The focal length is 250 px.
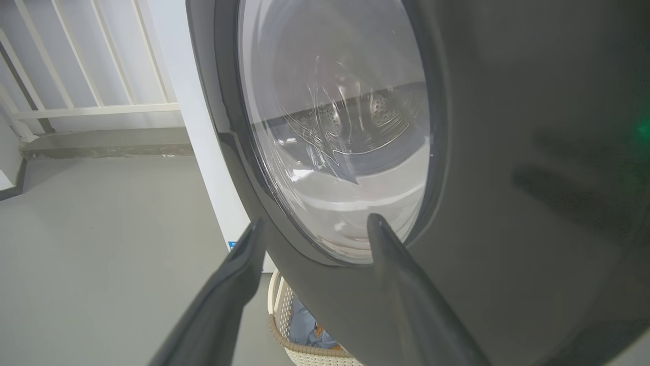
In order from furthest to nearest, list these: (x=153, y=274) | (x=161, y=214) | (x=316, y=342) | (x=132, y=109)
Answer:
(x=132, y=109) → (x=161, y=214) → (x=153, y=274) → (x=316, y=342)

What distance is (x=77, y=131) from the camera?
127.3 cm

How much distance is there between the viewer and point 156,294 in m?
0.61

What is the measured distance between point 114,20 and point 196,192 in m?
0.81

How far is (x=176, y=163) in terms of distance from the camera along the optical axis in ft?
3.77

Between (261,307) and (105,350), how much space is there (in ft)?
1.06

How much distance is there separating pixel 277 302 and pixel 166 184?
2.658 ft

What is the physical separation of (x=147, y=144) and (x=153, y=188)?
31.8cm

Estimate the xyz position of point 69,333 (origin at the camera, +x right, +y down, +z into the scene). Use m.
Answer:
(-0.556, 0.337, 0.521)

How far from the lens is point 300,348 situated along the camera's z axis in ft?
1.23

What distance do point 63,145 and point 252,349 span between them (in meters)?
1.41

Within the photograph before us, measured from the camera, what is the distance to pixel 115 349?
19.61 inches

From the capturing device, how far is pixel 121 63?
1085mm

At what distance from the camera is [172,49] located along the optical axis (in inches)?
14.46

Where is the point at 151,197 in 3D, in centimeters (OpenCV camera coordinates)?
(-64.5, 6.9, 93.5)

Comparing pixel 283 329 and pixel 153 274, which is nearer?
pixel 283 329

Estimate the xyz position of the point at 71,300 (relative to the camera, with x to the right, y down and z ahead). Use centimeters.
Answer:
(-61.9, 29.6, 59.1)

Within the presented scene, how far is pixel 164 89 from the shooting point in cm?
115.0

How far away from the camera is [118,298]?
59.8cm

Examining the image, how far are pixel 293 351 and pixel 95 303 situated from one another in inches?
21.65

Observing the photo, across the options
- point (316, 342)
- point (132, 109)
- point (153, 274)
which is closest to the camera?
point (316, 342)

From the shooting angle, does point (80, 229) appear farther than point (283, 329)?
Yes

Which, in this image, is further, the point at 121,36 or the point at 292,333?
the point at 121,36
